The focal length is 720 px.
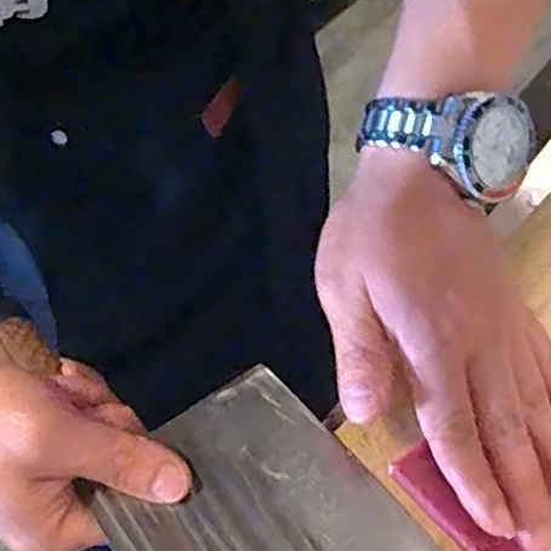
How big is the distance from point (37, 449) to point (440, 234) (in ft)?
0.593

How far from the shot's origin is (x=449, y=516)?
0.272 m

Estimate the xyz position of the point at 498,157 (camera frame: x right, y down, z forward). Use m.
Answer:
(0.094, -0.048, 0.312)

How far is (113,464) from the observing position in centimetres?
27.4

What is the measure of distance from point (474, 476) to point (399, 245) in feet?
0.313

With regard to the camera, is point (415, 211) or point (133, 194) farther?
point (133, 194)

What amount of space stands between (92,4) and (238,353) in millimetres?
229

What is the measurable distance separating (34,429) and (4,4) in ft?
0.583

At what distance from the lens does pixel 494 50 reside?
0.307m

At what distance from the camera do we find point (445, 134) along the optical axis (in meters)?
0.302

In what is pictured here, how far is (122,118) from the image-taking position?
0.445 metres

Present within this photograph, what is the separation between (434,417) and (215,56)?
274mm

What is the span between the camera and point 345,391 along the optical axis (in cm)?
27.7

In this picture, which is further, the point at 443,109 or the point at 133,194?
the point at 133,194

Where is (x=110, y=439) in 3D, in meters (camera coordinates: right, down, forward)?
(-0.064, 0.064, 0.274)

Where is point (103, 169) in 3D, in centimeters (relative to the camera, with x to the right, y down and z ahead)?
(-10.3, -6.0, 44.7)

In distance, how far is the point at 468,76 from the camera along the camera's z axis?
30.9 centimetres

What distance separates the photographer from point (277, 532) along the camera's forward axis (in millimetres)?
270

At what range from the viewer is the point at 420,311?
0.283m

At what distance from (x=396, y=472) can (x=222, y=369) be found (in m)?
0.208
